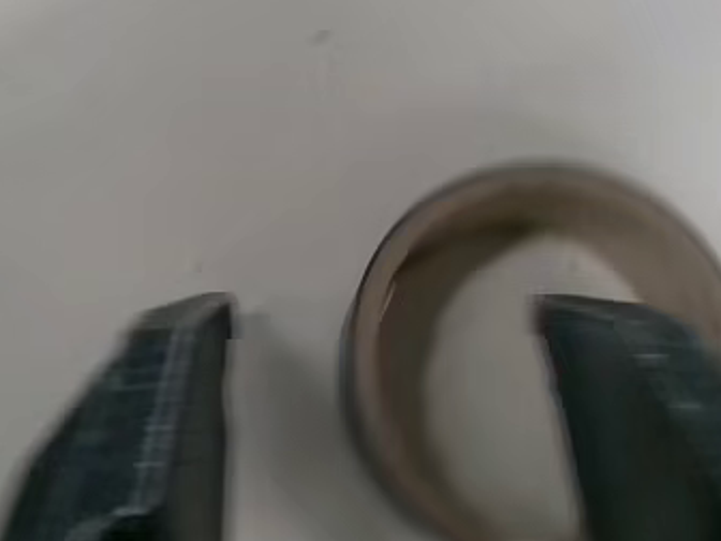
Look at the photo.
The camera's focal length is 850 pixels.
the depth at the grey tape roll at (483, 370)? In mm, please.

117 millimeters.

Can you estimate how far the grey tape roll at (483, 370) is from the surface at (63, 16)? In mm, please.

78 millimeters.

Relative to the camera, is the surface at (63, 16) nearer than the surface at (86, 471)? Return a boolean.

False

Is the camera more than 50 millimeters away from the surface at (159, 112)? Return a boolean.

True

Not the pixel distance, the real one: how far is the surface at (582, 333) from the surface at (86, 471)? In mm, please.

59 millimeters.

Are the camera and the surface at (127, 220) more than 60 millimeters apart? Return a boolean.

True

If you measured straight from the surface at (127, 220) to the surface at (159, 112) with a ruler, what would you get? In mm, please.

16 millimeters.

